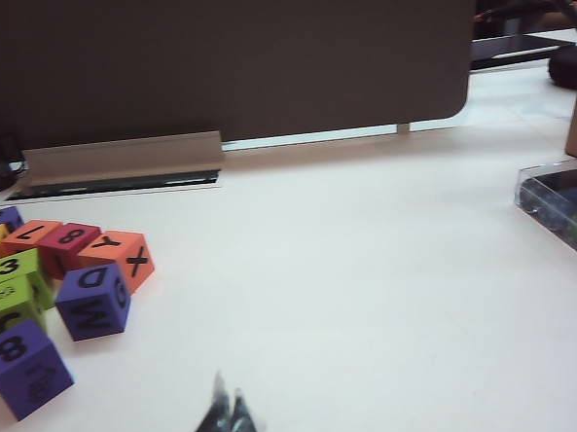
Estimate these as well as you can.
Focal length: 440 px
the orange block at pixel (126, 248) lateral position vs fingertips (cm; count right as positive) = -15
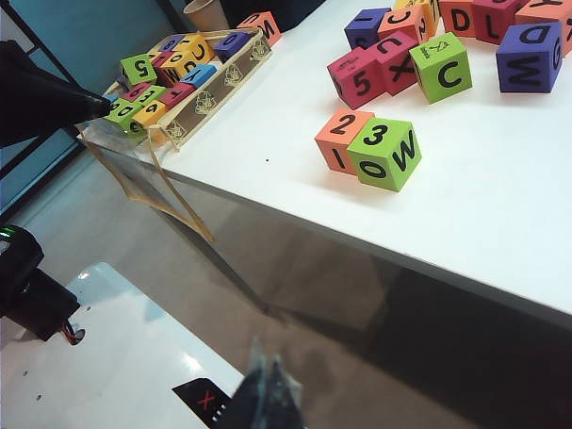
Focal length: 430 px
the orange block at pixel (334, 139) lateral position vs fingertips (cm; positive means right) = 3
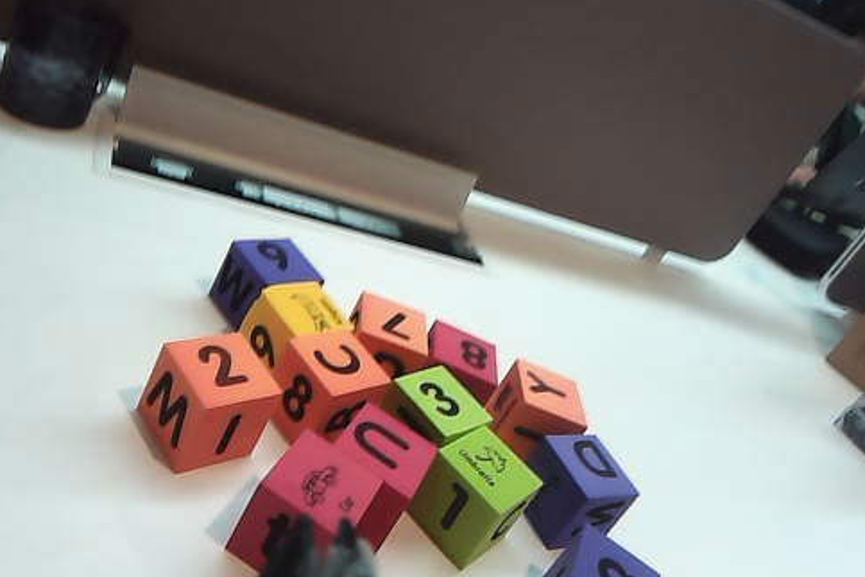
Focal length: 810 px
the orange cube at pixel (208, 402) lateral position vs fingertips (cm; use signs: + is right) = -9
